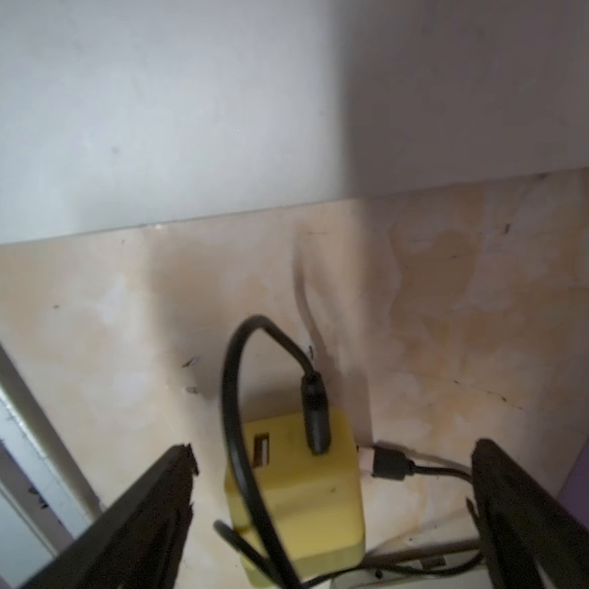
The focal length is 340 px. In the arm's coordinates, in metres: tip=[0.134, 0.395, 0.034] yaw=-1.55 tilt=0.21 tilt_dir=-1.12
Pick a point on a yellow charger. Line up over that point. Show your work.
Yellow charger: pixel (302, 496)
Where the gripper would land: (327, 466)
Error right in the image ≈ -0.008 m
Error up in the image ≈ -0.008 m
Image right, in the arm's axes = (cos(yaw), sin(yaw)) = (cos(-1.55), sin(-1.55)) = (0.021, -1.000)
Image up, in the arm's axes = (-sin(yaw), cos(yaw)) = (1.000, 0.021)
Move = error right × image right + error up × image up = -0.008 × (0.021, -1.000) + (-0.008) × (1.000, 0.021) = (-0.008, 0.008) m
Target = tip + move = (0.134, 0.395) + (-0.008, 0.008) = (0.126, 0.403) m
Length of the move = √((-0.008)² + 0.008²) = 0.011 m
Lined up to begin with (within 0.02 m)? 0.011 < 0.02, so yes
